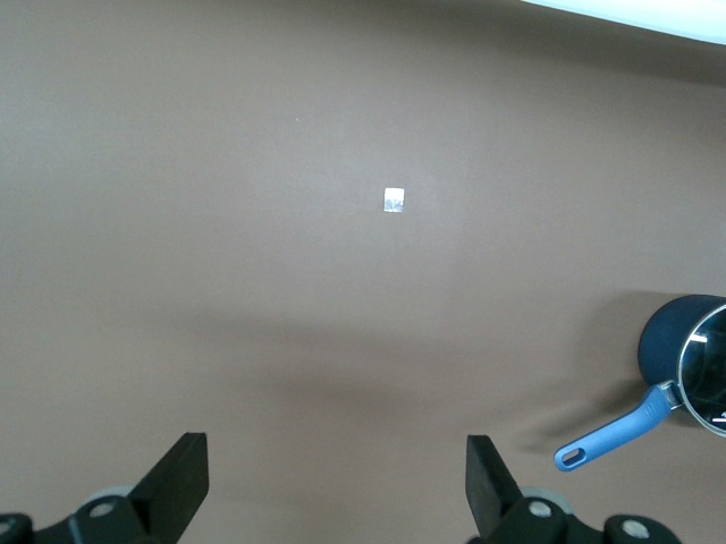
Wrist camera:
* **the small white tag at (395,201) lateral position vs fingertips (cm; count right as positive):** +4.7
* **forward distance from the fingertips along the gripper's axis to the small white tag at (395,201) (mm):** 420
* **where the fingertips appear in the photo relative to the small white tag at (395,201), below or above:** below
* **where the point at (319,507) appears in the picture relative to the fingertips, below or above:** below
